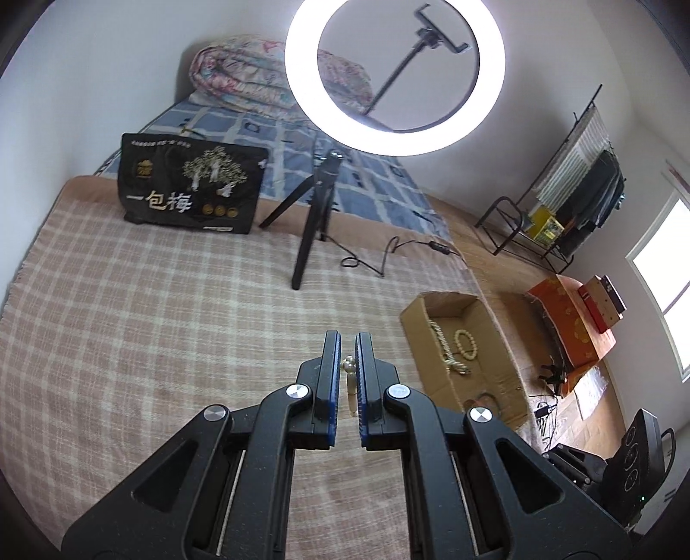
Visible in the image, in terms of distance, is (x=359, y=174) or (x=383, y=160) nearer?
(x=359, y=174)

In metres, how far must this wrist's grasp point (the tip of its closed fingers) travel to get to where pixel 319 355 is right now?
0.216

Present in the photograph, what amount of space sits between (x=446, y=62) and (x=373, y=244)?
1435mm

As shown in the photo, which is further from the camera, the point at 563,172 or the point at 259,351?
the point at 563,172

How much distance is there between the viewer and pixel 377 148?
1.000 ft

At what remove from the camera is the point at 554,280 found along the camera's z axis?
1.342 m

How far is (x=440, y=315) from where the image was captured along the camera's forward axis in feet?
1.541

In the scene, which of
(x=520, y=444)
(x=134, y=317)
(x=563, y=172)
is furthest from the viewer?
(x=563, y=172)

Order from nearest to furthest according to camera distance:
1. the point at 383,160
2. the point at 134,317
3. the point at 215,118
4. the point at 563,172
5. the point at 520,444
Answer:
the point at 520,444
the point at 134,317
the point at 215,118
the point at 383,160
the point at 563,172

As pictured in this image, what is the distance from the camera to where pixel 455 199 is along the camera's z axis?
6.535ft

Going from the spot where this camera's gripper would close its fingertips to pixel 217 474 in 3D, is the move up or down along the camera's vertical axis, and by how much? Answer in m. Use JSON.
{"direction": "down", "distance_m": 0.017}

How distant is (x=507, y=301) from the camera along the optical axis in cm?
138.8

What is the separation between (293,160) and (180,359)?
62.3cm

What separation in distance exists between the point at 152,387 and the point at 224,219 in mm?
264

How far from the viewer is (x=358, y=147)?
0.303 m

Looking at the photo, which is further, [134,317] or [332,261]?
[332,261]

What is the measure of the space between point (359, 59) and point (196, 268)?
1.411 metres

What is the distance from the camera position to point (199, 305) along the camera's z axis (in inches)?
11.78

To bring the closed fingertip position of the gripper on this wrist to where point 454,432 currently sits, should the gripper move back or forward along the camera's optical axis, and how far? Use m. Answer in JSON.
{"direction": "back", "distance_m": 0.067}

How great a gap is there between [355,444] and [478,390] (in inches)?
9.97

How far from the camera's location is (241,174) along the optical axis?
0.346m

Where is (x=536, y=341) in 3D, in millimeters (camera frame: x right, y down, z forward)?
(1148, 418, 1257)

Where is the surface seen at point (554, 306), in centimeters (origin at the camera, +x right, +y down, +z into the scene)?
(135.2, 22.8, 132.2)

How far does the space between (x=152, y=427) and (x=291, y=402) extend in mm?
241

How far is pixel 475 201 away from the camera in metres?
2.028

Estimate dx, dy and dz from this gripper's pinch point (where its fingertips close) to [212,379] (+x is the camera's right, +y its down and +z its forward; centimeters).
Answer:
(-14.6, 8.4, 12.0)

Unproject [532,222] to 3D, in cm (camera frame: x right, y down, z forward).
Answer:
(148.9, -38.9, 171.7)
